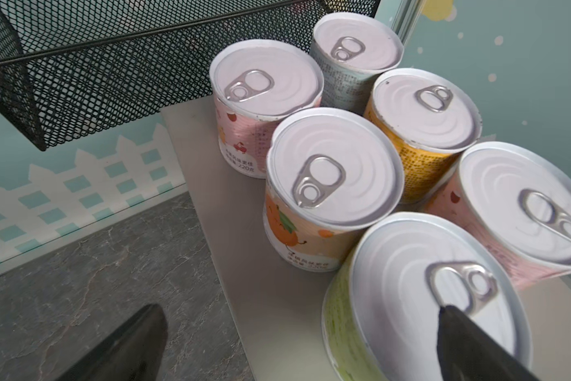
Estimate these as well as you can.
How far to the side of the end effector does the green can located at 417,265 lie?
(A) right by 5.4 cm
(B) left by 5.4 cm
=> (A) right by 5.4 cm
How far is the green can located at 417,265 in front of your fingers, counting only the direction they point?
(A) 2.9 cm
(B) 5.8 cm
=> (A) 2.9 cm
